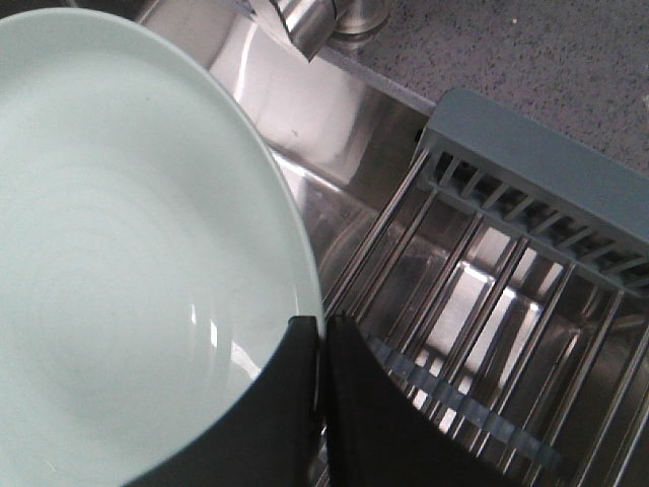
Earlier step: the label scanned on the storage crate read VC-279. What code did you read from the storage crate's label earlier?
The label on the storage crate read VC-279.
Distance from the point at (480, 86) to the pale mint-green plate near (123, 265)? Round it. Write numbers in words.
twenty-four centimetres
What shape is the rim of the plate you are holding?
The plate's rim is round.
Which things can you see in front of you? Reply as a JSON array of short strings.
["plate", "gripper fingers", "metal rack", "sink", "speckled countertop"]
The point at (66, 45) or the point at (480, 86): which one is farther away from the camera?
the point at (480, 86)
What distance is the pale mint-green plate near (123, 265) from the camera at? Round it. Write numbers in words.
sixteen centimetres
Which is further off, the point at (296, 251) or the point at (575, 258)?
the point at (575, 258)
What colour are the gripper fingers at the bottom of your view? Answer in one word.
Black
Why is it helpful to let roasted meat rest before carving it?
Resting lets the juices settle back through the meat, so less runs out when it is cut.
